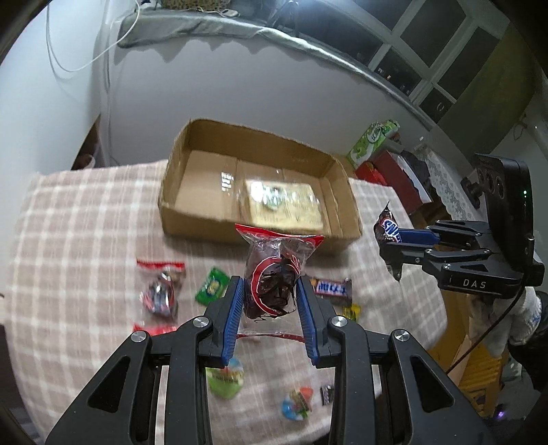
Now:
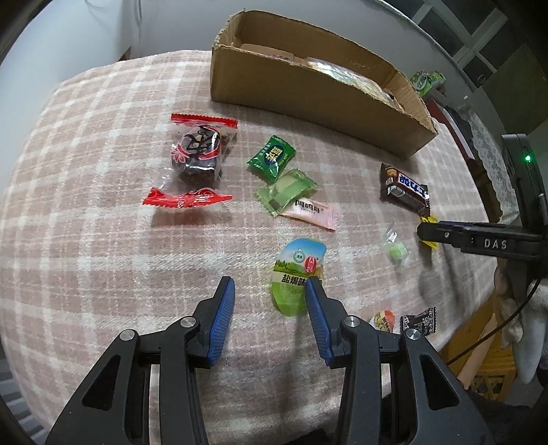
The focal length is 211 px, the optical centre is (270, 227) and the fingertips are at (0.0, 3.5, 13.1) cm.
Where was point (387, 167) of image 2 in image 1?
[308, 279]
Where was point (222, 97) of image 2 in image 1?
[172, 233]
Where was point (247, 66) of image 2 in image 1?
[186, 221]
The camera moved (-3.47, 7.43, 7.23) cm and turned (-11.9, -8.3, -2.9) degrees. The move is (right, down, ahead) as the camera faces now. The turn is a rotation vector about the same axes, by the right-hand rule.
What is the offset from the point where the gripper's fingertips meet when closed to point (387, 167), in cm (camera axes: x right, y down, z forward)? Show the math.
In image 1: (308, 279)
Lens distortion: too large to triangulate
Depth ≈ 18.5 cm
Right of the camera ≈ 11.9 cm
Down from the camera ≈ -6.1 cm
From the fingertips = (right, down, depth) - fingertips = (11.9, -6.1, 18.5) - (0.0, 3.5, 13.1) = (11.9, -9.6, 5.4) cm
Is that point where the fingertips would close? no
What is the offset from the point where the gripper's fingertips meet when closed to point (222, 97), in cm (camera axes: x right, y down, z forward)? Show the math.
In image 1: (172, 233)
Lens distortion: too large to triangulate
Depth ≈ 16.5 cm
Right of the camera ≈ -4.4 cm
Down from the camera ≈ -12.0 cm
From the fingertips = (right, down, depth) - fingertips = (-4.4, -12.0, 16.5) - (0.0, 3.5, 13.1) = (-4.4, -15.5, 3.4) cm
Is that point where the fingertips would close? no
